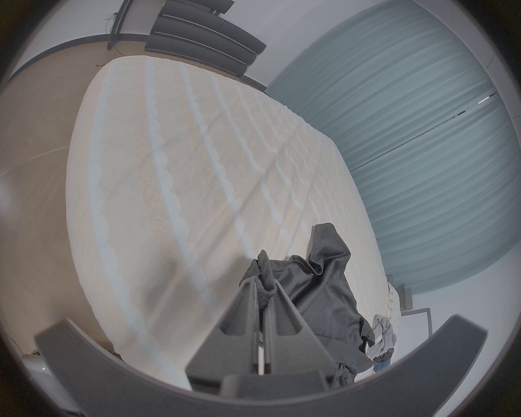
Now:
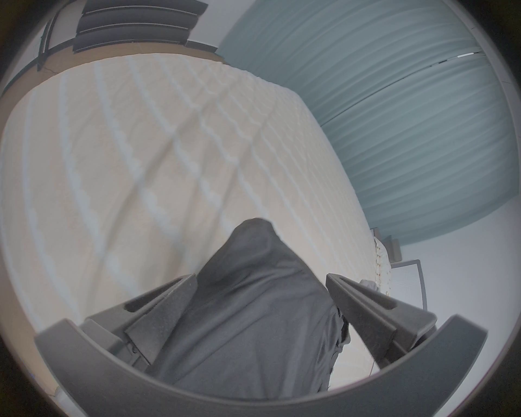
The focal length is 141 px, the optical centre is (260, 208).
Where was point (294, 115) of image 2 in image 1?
[332, 160]
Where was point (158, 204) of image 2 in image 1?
[269, 197]
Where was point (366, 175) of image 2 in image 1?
[385, 222]
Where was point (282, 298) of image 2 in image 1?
[328, 294]
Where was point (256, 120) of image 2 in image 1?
[313, 160]
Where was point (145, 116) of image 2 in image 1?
[256, 135]
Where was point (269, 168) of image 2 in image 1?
[322, 197]
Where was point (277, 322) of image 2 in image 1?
[323, 315]
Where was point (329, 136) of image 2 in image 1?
[355, 183]
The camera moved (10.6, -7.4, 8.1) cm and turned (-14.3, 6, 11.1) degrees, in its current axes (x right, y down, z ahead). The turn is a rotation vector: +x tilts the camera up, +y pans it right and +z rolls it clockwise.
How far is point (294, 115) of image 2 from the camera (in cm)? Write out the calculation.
In image 1: (332, 160)
Lens distortion: too large to triangulate
Depth by eye ≈ 60.8 cm
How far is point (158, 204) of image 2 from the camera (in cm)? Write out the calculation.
In image 1: (269, 197)
Lens distortion: too large to triangulate
Depth by eye ≈ 14.9 cm
